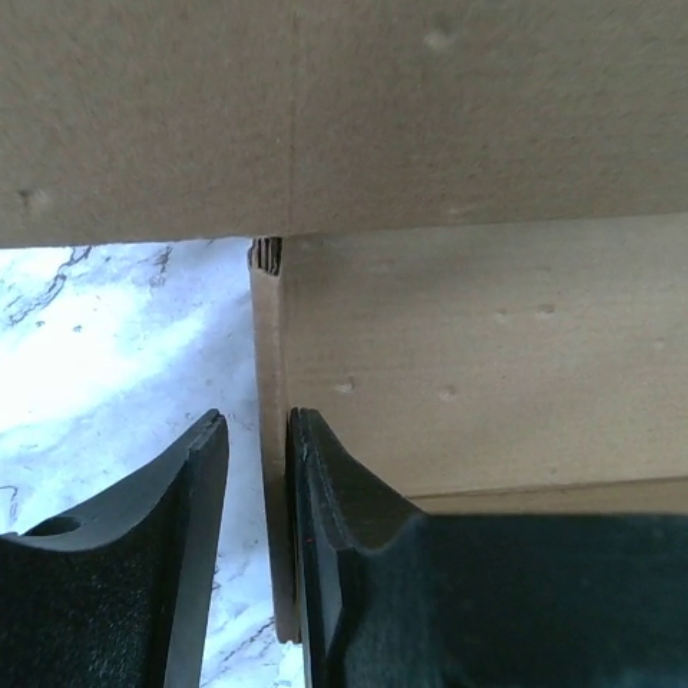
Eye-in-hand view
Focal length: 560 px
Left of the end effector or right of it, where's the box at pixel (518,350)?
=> right
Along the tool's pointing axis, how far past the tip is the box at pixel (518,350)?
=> 27 millimetres
